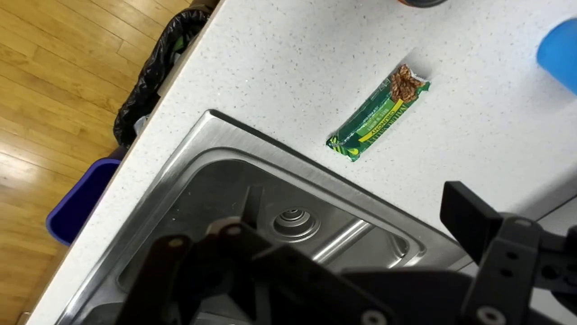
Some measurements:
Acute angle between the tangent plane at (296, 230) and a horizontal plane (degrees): 31 deg
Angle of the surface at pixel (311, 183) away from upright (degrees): 79 deg
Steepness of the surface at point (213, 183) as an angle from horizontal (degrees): 20 deg
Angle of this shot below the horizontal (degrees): 50 deg
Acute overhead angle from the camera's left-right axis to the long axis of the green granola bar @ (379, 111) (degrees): 50 deg
